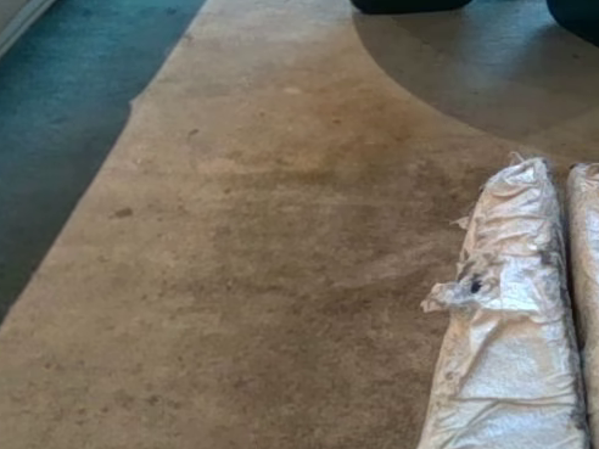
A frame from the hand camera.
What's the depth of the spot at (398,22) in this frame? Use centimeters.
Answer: roughly 141.6 centimeters
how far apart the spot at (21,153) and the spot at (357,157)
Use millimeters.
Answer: roughly 489 millimeters
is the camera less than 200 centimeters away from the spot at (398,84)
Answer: yes
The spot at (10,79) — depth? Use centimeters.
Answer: roughly 141.7 centimeters
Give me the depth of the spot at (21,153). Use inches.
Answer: roughly 49.8 inches
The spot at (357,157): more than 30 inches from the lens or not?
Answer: yes
